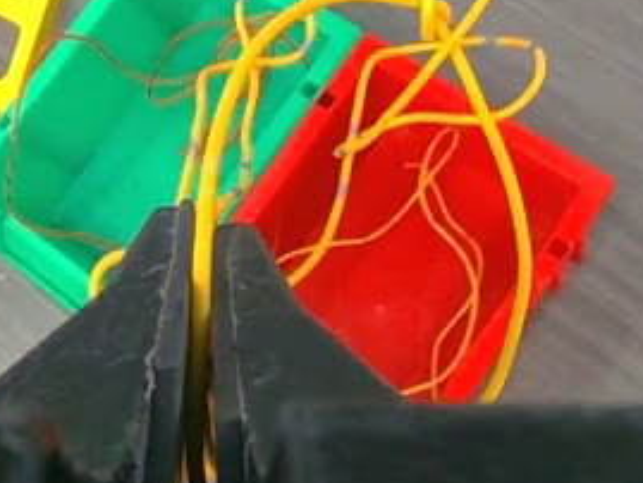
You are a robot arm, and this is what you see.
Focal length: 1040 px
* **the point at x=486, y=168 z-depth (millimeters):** 471
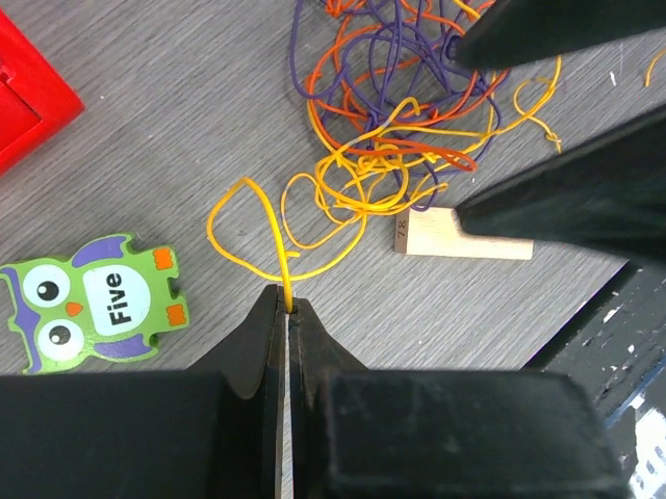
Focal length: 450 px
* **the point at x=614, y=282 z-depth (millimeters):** 291
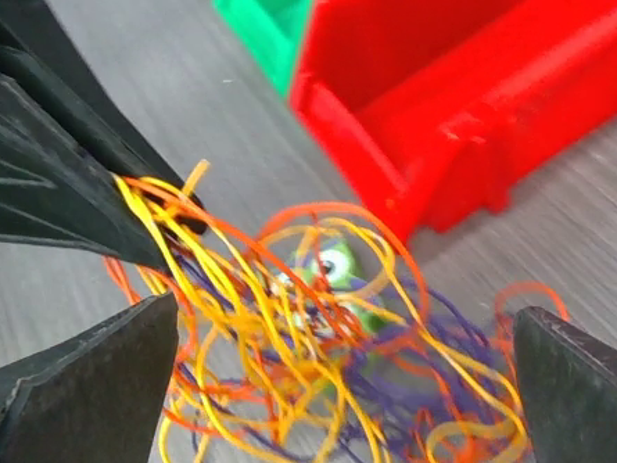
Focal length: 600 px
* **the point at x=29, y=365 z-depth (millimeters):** 102
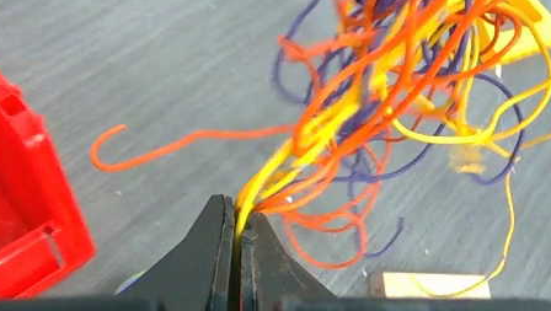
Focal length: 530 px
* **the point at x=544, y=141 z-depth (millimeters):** 422
